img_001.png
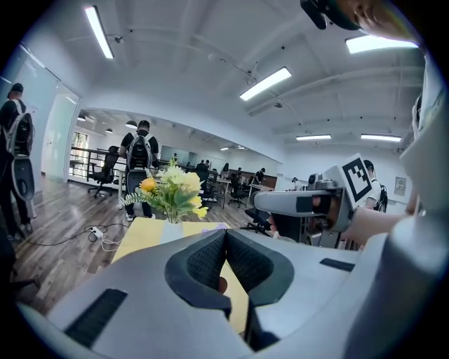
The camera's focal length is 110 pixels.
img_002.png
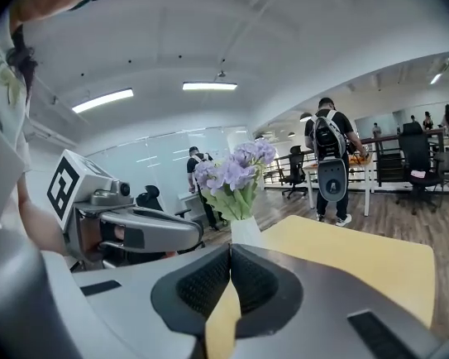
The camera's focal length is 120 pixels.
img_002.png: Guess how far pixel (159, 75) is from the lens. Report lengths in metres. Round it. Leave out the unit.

2.5

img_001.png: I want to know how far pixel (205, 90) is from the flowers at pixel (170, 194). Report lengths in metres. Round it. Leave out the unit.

4.3

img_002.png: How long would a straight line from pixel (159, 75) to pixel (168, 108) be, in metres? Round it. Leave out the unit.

1.0

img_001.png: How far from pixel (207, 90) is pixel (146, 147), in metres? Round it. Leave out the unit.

3.3

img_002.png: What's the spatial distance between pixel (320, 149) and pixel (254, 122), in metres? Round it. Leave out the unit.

3.6

